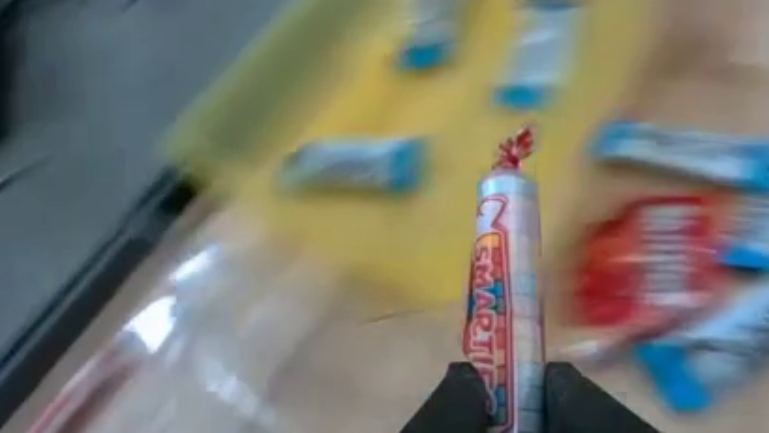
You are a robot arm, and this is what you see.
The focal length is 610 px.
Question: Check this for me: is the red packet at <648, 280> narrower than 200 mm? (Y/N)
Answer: Y

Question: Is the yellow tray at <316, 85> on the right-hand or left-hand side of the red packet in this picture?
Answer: left

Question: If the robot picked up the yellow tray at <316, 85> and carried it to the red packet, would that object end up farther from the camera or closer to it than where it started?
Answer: closer

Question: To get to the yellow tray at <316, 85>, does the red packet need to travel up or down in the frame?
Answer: up

